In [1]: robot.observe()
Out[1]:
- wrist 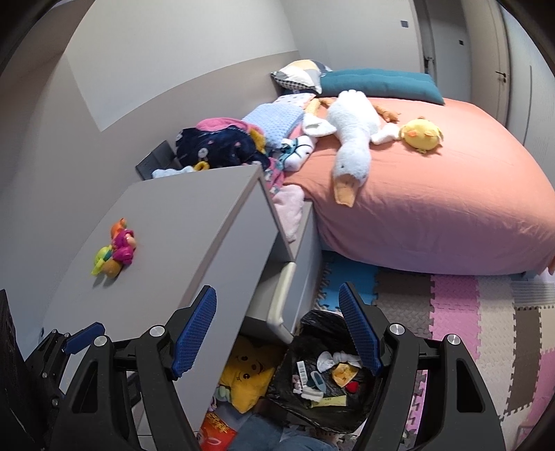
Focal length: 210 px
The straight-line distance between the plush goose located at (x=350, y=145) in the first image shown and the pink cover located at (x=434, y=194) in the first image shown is 0.36 m.
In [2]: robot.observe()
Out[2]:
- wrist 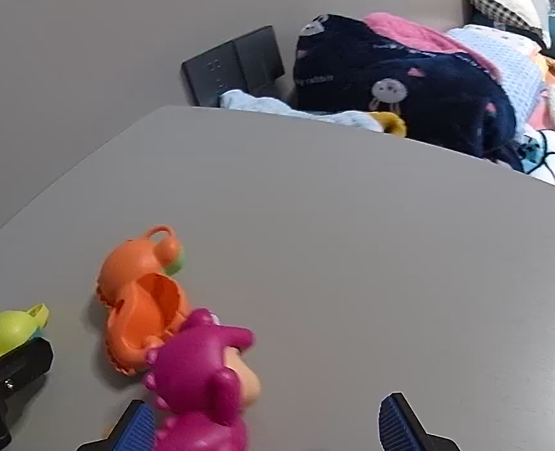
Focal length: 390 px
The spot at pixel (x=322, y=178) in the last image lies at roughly 0.26 m from the camera.
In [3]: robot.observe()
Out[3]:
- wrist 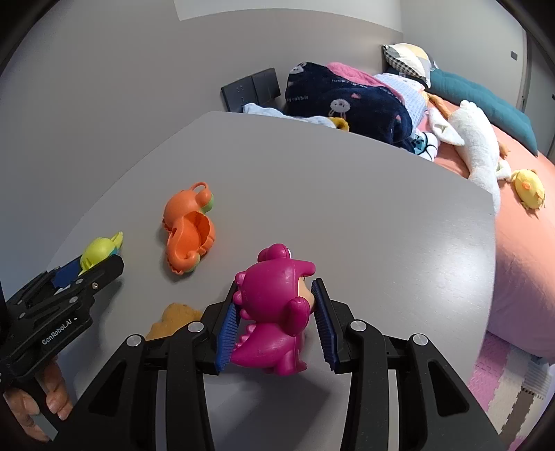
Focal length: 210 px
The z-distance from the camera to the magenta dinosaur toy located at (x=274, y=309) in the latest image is 0.09 m.
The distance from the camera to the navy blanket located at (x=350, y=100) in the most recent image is 0.35 m.
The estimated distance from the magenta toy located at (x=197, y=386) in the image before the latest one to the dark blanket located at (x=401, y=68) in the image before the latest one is 0.44 m.
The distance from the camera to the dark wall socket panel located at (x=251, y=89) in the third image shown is 0.41 m.
